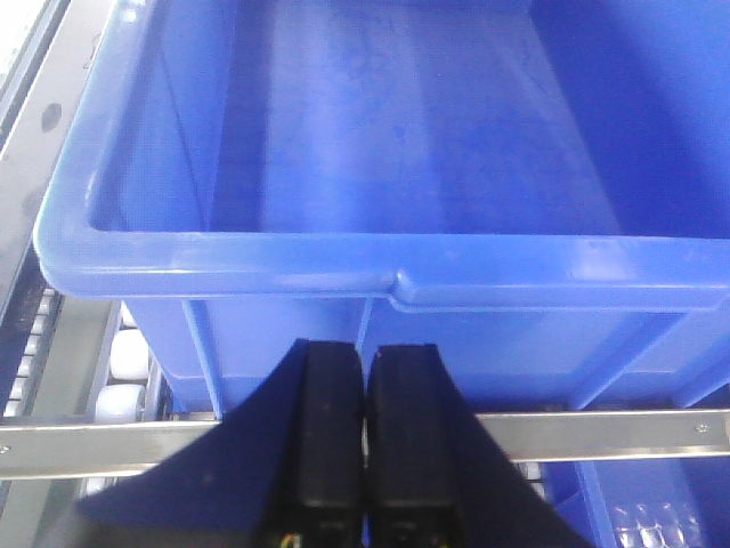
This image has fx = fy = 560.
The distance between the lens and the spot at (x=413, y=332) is 242 mm.
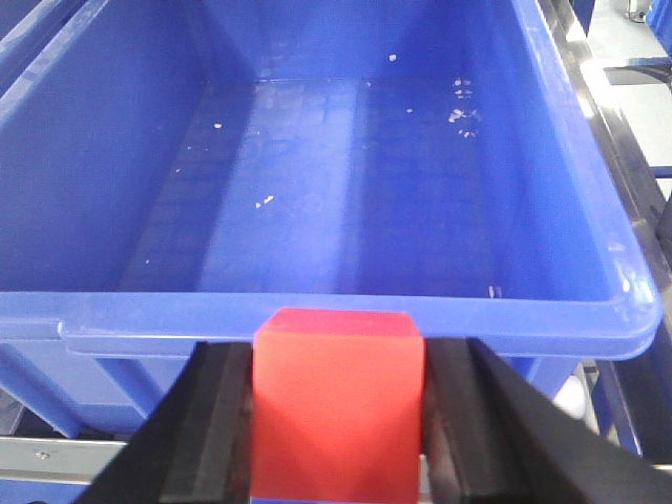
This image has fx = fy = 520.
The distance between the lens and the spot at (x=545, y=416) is 78 mm.
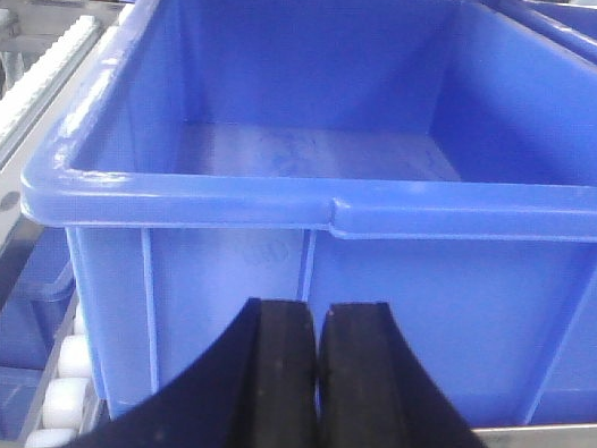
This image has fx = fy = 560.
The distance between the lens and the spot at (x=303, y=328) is 108 mm.
